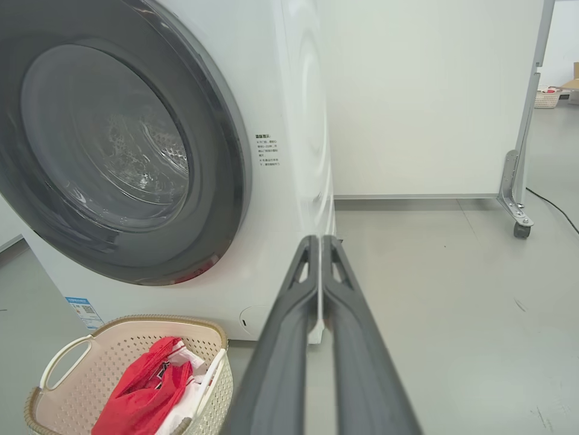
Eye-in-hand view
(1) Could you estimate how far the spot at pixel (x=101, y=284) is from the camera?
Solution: 664 mm
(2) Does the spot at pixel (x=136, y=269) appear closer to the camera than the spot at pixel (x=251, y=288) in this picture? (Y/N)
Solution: Y
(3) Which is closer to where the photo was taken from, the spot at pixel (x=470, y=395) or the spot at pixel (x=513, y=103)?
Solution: the spot at pixel (x=470, y=395)
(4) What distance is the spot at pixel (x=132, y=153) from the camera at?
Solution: 490 mm
